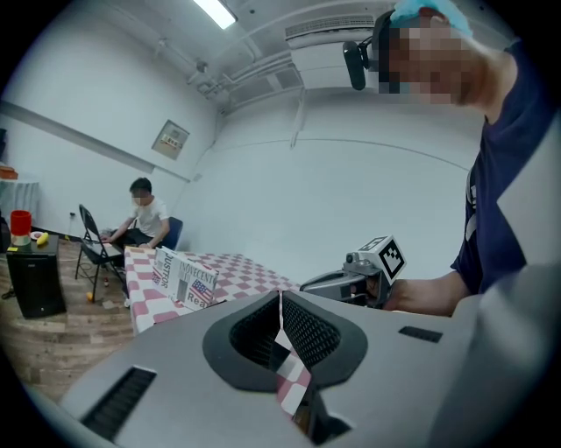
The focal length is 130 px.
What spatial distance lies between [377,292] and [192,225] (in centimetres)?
219.6

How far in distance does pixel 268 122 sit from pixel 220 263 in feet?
5.992

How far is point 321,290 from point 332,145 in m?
1.347

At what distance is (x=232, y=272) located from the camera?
824mm

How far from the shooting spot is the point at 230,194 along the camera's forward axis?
5.113 ft

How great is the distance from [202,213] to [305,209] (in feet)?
4.754

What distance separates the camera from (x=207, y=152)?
81.03 inches

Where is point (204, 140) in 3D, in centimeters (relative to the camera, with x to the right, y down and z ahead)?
(-137.7, -155.2, 200.3)

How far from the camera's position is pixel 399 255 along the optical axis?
188mm

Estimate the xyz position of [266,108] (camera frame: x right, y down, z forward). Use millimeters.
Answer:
(-194, -1790, 1635)

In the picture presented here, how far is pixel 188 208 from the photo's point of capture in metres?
1.938

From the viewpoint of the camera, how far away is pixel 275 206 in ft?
4.117

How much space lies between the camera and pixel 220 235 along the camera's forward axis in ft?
4.918

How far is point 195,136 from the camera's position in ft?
6.059

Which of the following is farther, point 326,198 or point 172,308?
point 326,198

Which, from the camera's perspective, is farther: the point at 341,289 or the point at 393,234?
the point at 393,234

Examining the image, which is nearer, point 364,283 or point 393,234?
point 364,283
